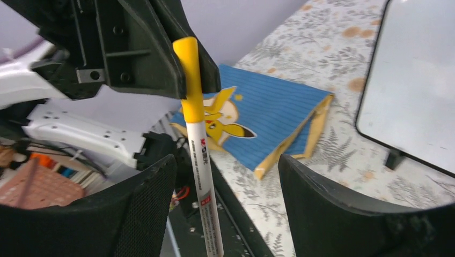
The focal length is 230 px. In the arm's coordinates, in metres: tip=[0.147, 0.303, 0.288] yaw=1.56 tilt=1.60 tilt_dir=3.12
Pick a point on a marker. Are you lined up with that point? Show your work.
Marker: at (185, 45)
Going straight down, the gripper lands at: (228, 159)
Gap right in the image ≈ 0.018 m, ignoring height (the point only appears left of the landing spot because of the viewpoint)
Gap up in the image ≈ 0.017 m
Image right, in the arm's axes = (cos(yaw), sin(yaw)) = (cos(1.56), sin(1.56)) = (0.011, 1.000)
Image up, in the arm's axes = (-sin(yaw), cos(yaw)) = (-1.000, 0.011)
Move = gap right × image right + gap up × image up = 0.018 × (0.011, 1.000) + 0.017 × (-1.000, 0.011) = (-0.017, 0.018) m
New position = tip + move = (0.147, 0.303) + (-0.017, 0.018) = (0.130, 0.321) m
Length of the move = √((-0.017)² + 0.018²) = 0.025 m
Lined up (within 0.02 m)? 0.025 ≥ 0.02, so no
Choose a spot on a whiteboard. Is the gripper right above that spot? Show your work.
Whiteboard: at (406, 109)
Going straight down, the gripper lands at: (228, 159)
Gap right in the image ≈ 0.162 m
Gap up in the image ≈ 0.147 m
Image right, in the arm's axes = (cos(yaw), sin(yaw)) = (cos(1.56), sin(1.56)) = (0.011, 1.000)
Image up, in the arm's axes = (-sin(yaw), cos(yaw)) = (-1.000, 0.011)
Move = gap right × image right + gap up × image up = 0.162 × (0.011, 1.000) + 0.147 × (-1.000, 0.011) = (-0.145, 0.164) m
New position = tip + move = (0.147, 0.303) + (-0.145, 0.164) = (0.002, 0.467) m
Length of the move = √((-0.145)² + 0.164²) = 0.219 m
Lined up (within 0.02 m)? 0.219 ≥ 0.02, so no
